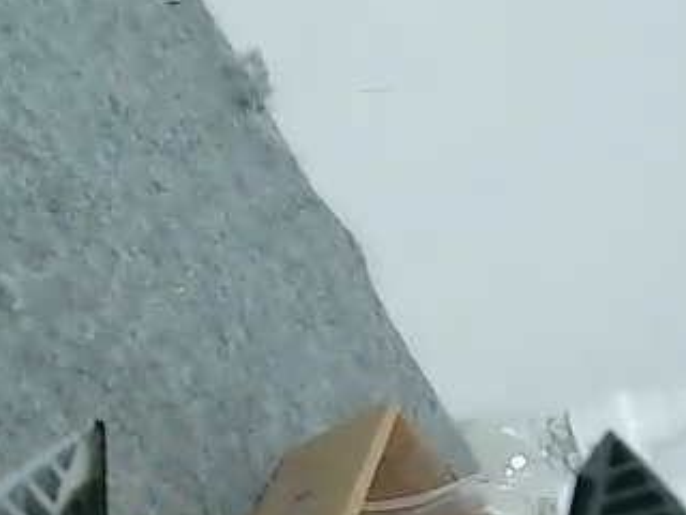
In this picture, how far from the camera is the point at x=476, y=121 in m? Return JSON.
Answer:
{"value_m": 0.491}
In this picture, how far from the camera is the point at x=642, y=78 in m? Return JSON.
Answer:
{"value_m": 0.453}
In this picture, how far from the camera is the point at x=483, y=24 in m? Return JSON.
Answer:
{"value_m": 0.481}
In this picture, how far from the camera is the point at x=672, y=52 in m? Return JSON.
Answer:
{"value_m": 0.446}
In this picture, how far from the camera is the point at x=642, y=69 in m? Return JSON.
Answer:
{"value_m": 0.452}
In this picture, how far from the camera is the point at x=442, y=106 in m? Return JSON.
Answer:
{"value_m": 0.497}
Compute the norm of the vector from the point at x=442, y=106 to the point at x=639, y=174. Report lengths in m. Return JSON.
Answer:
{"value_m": 0.099}
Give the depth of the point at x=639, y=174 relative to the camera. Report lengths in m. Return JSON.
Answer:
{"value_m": 0.461}
